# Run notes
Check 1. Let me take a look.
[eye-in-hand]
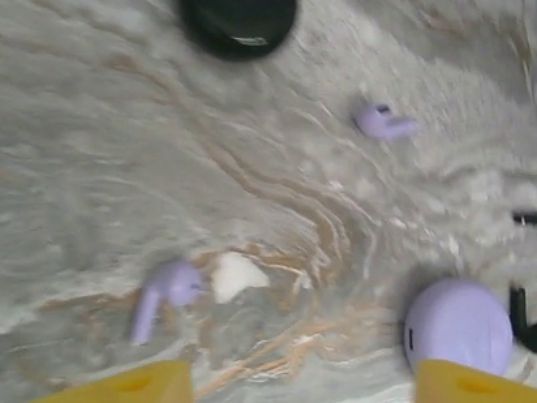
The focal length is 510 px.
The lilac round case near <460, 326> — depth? 8.1 inches
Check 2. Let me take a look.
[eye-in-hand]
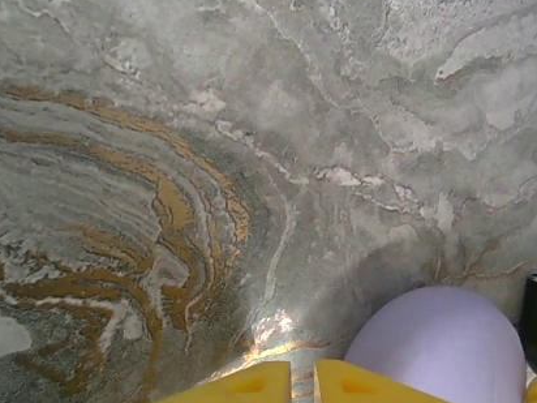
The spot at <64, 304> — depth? 3.5 inches
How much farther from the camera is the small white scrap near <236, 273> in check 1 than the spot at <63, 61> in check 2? 4.5 inches
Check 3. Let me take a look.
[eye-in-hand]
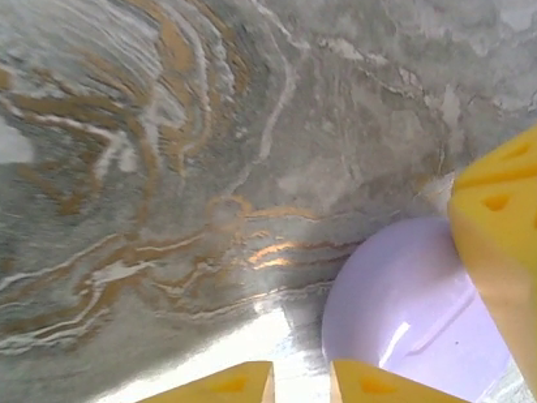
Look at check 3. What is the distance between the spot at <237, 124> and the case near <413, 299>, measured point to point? 2.0 inches
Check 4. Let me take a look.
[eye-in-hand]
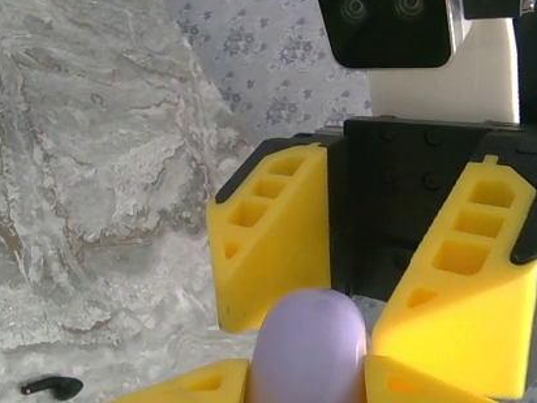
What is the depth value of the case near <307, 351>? 3.3 inches
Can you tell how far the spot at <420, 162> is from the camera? 6.6 inches
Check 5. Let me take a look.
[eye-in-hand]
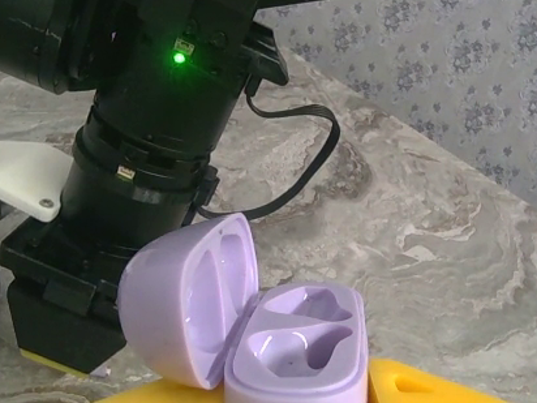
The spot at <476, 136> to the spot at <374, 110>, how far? 6.2 inches
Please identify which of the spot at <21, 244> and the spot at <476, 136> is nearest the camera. the spot at <21, 244>
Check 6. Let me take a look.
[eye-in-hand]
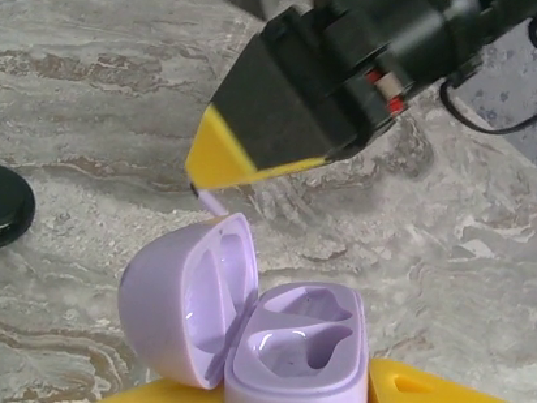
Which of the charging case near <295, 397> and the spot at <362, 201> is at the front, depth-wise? the charging case near <295, 397>
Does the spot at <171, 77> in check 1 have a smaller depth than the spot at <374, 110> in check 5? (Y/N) Y
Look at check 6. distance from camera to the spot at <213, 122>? 8.6 inches
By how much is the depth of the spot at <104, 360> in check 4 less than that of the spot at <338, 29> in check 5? 16.8 inches
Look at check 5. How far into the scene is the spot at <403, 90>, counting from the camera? 29.4 inches
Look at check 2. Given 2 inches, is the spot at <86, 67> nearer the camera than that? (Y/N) N
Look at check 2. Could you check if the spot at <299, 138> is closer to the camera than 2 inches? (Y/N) N
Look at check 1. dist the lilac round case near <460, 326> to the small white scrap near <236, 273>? 3.7 inches
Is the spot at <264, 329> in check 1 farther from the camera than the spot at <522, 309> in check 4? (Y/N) Y
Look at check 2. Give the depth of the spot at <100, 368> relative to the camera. 3.6 inches
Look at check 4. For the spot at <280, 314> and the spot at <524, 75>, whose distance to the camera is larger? the spot at <524, 75>
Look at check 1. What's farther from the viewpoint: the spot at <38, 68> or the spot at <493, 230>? the spot at <493, 230>
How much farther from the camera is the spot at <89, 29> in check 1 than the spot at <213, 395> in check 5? 4.6 inches
